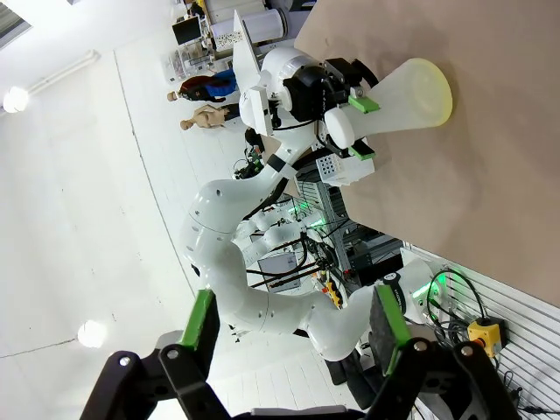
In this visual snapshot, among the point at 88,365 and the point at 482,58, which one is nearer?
the point at 482,58

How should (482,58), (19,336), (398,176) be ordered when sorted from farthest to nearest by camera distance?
(19,336) > (398,176) > (482,58)

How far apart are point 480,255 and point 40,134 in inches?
205.32

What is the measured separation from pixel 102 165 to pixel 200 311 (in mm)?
4670

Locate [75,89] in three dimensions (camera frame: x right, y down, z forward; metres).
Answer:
(-3.065, -1.872, 3.734)

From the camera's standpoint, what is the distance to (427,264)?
2.745 feet

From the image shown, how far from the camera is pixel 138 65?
13.063 ft

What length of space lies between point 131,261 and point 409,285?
4273 mm

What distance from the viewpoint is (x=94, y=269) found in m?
4.060

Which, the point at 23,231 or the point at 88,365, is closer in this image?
the point at 23,231

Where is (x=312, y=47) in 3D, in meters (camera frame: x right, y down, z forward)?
(0.081, -0.456, 0.775)

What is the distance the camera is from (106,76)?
12.640 ft

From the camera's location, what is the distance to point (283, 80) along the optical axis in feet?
1.584

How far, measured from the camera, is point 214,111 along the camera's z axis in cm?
428.8

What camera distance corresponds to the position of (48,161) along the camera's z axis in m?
3.719

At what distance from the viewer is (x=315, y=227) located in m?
1.919

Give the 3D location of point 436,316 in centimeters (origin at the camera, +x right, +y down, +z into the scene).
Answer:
(44.4, 29.0, 81.6)

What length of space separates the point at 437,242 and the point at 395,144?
20.2 cm

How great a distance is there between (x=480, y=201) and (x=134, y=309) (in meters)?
4.826

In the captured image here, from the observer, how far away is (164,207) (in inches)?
169.87

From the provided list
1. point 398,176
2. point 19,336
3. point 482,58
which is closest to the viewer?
point 482,58

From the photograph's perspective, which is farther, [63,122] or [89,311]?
[89,311]

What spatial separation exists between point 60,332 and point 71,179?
2.404m
